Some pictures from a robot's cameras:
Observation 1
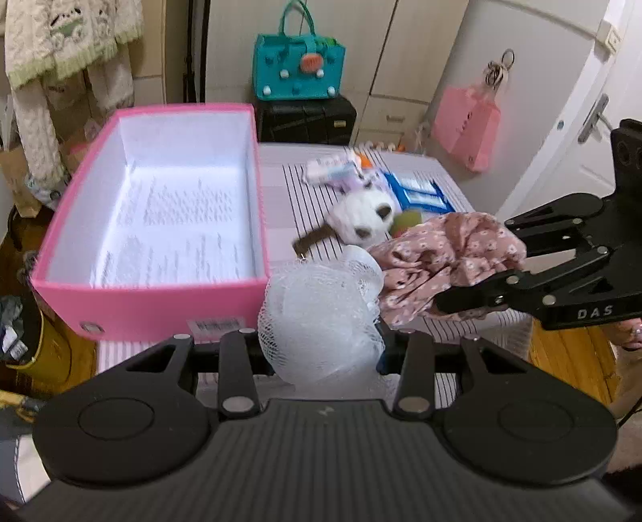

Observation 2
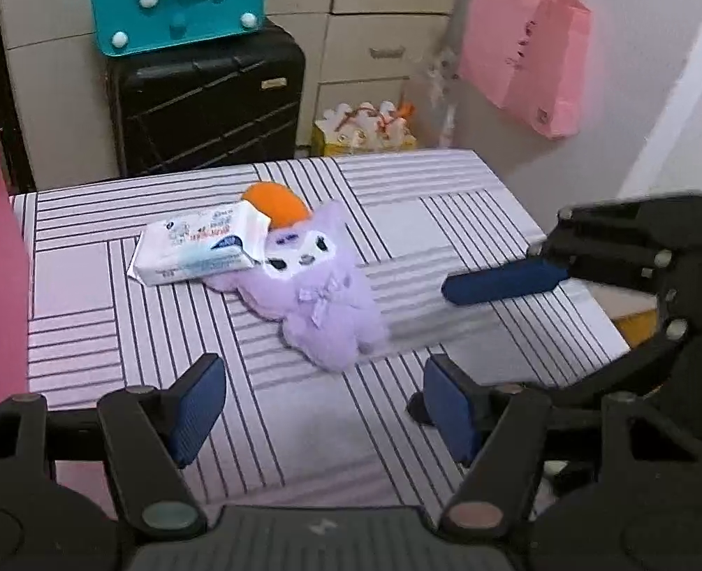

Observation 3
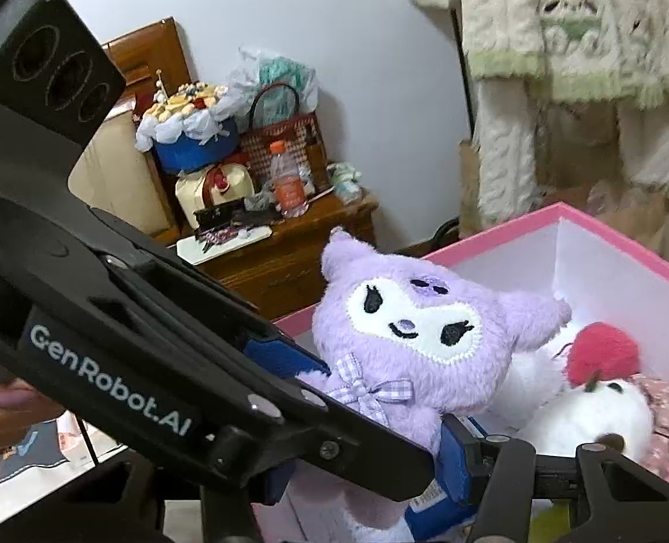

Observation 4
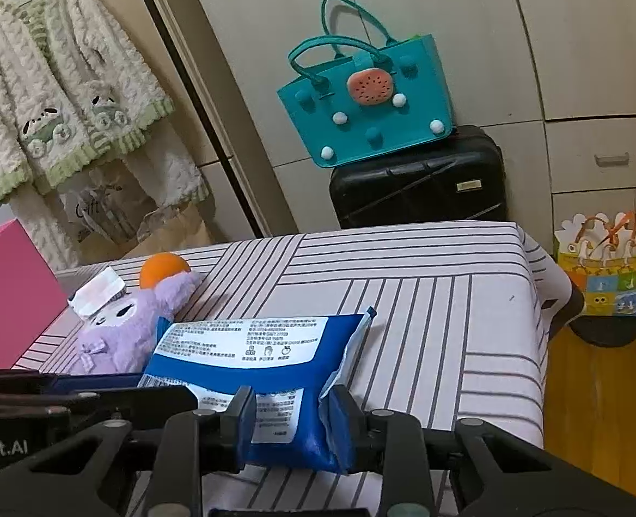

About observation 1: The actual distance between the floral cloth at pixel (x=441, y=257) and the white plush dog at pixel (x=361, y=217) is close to 8in.
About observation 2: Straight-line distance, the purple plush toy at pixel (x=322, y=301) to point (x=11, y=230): 8in.
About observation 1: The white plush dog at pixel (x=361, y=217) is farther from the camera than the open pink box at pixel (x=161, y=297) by 6in.
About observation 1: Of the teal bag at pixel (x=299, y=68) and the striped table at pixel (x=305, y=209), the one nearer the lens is the striped table.
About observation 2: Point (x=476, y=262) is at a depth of 16in.
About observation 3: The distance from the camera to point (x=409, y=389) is 5in.
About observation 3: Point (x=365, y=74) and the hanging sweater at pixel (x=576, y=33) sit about 28in from each other.
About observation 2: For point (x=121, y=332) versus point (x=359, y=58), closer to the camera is point (x=121, y=332).
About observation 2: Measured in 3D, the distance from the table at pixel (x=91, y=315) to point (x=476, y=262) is 11in.
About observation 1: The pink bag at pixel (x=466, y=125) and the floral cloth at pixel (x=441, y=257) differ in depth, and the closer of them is the floral cloth.
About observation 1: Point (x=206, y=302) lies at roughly 8in from the camera.
